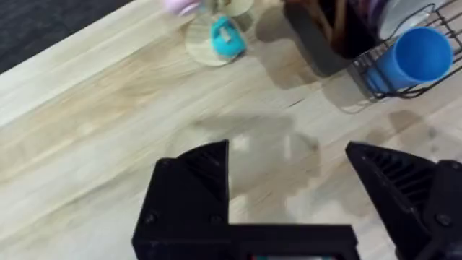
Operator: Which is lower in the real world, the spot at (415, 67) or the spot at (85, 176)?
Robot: The spot at (85, 176).
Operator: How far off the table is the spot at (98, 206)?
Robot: Approximately 0.0cm.
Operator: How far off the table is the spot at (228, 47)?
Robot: Approximately 7.8cm.
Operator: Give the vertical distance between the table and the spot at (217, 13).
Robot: Approximately 10.3cm.
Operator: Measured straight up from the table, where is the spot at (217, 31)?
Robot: Approximately 9.4cm.
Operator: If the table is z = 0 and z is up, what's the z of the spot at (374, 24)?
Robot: Approximately 6.8cm.
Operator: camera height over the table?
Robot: Approximately 46.4cm.
